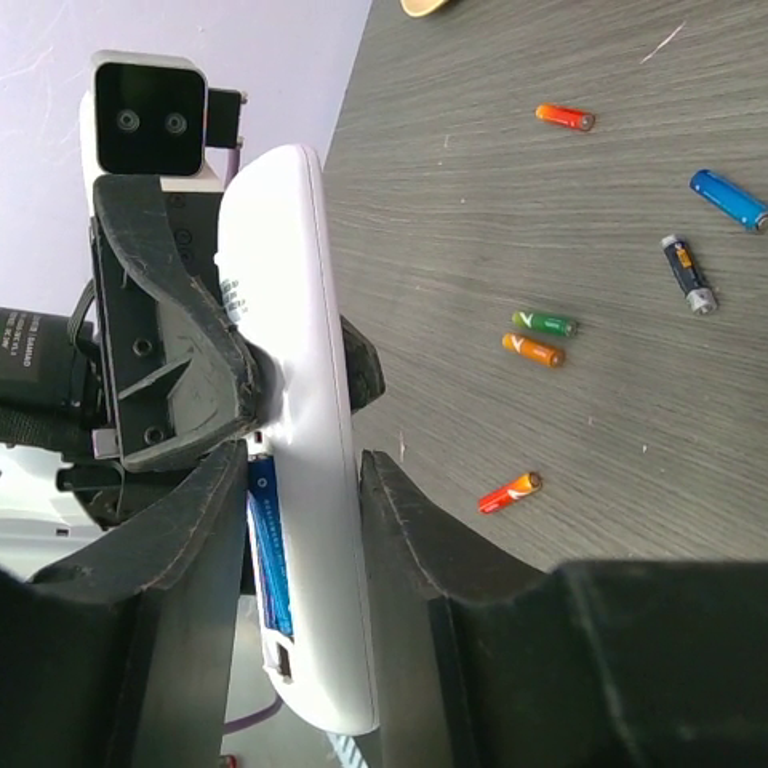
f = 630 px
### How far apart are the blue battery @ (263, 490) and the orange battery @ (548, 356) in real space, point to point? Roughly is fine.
242 mm.

